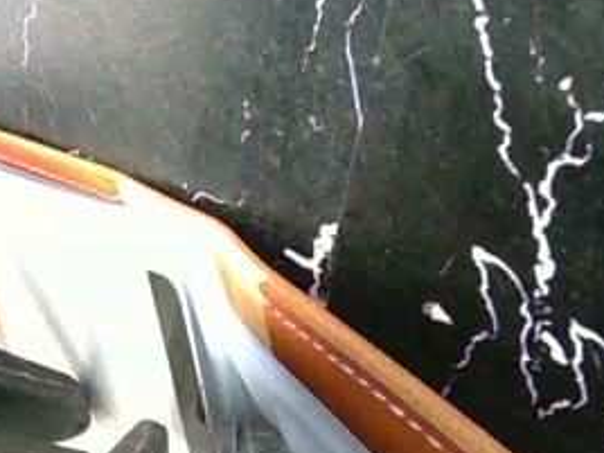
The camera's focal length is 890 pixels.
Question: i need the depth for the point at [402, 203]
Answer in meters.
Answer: 0.104 meters

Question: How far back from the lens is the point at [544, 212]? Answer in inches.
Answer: 3.6 inches

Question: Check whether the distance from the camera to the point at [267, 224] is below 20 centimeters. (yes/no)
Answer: Yes

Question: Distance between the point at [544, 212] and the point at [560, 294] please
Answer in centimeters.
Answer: 0.9 centimeters

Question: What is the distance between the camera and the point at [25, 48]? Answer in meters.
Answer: 0.150 meters

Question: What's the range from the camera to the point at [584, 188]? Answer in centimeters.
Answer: 8.6 centimeters

